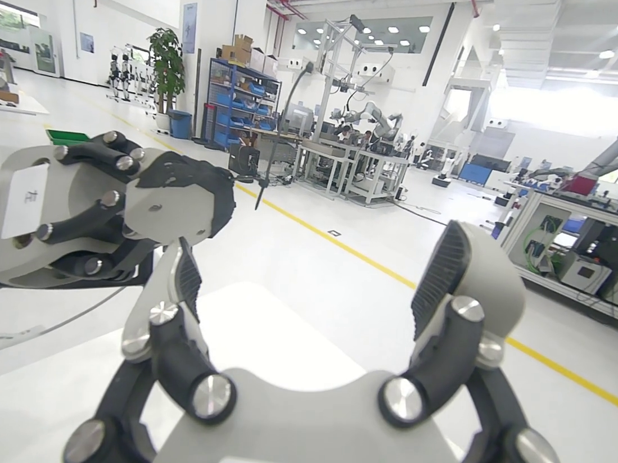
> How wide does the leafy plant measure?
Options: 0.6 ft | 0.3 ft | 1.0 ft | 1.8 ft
1.8 ft
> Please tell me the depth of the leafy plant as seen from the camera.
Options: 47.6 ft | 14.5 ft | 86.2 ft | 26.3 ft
14.5 ft
